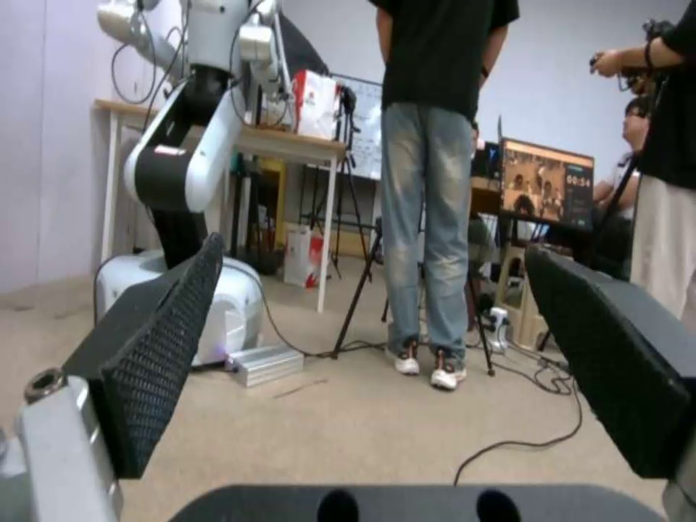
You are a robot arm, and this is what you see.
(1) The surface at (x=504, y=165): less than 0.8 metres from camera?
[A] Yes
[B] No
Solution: [B]
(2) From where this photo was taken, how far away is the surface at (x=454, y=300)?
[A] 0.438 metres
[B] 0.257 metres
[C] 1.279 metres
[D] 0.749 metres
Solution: [C]
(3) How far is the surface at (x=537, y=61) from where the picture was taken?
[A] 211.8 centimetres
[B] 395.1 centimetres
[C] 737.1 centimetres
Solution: [B]
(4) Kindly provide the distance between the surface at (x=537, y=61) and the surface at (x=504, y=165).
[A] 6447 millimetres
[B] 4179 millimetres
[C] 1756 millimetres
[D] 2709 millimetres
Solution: [D]
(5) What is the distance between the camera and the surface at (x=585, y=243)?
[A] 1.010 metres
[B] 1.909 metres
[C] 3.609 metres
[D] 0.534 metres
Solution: [B]
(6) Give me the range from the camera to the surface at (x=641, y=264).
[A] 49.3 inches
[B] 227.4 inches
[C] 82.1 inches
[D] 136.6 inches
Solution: [A]
